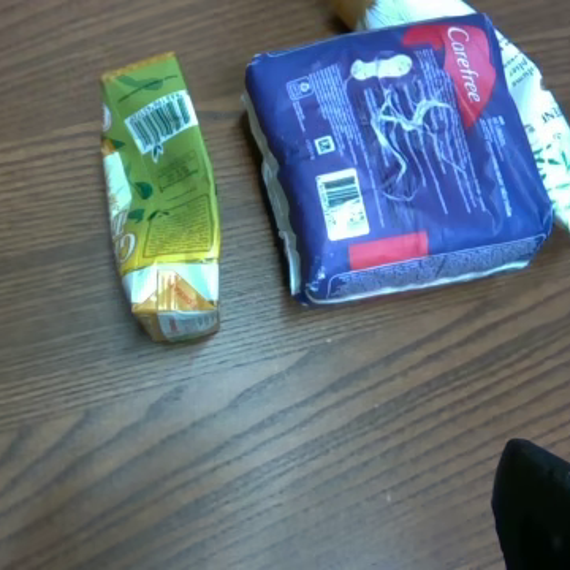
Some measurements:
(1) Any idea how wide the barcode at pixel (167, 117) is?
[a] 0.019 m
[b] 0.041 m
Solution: [a] 0.019 m
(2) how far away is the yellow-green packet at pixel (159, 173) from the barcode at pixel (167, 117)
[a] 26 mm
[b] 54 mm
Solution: [a] 26 mm
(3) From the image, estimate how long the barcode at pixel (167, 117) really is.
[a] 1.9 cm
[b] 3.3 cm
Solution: [b] 3.3 cm
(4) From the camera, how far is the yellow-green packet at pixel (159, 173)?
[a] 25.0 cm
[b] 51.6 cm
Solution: [a] 25.0 cm
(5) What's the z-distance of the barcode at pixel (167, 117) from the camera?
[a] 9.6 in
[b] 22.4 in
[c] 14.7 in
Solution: [a] 9.6 in
